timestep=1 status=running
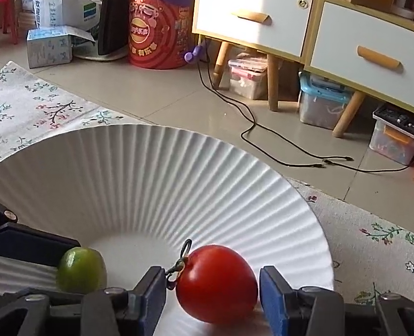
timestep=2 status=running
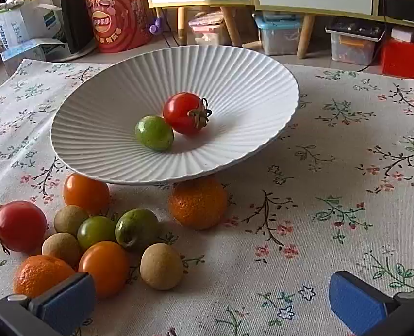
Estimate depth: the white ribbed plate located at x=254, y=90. approx. 31.6 centimeters
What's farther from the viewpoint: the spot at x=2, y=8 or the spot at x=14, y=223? the spot at x=2, y=8
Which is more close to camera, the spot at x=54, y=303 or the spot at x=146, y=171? the spot at x=54, y=303
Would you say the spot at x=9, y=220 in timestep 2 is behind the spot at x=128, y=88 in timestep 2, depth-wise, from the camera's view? no
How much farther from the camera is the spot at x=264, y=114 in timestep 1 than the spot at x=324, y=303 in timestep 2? 93.2 centimeters
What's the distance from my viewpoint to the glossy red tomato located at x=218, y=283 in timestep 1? approx. 13.5 centimeters
